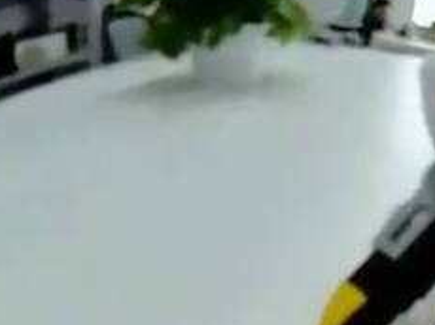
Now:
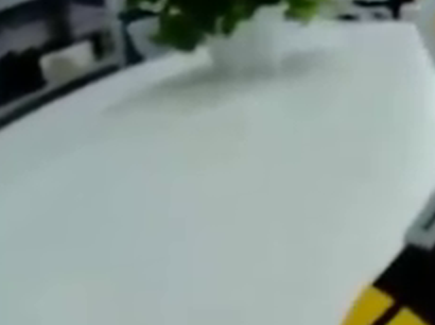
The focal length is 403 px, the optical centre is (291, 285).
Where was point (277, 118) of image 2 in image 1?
[255, 131]
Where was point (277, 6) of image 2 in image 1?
[261, 25]
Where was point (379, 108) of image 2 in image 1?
[350, 132]
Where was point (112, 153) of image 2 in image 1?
[95, 147]
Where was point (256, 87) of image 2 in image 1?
[233, 100]
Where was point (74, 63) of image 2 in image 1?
[47, 53]
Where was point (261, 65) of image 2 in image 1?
[240, 78]
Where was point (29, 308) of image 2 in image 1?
[18, 284]
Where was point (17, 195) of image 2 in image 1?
out of view
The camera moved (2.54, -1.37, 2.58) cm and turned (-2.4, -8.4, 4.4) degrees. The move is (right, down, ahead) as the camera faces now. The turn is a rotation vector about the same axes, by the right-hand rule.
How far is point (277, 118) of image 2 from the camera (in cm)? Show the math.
Same point in image 1: (255, 131)
Lens distortion: too large to triangulate
Estimated depth: about 44.0 cm
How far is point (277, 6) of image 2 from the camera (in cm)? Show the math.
Same point in image 1: (261, 25)
Lens distortion: too large to triangulate
Estimated depth: about 59.8 cm
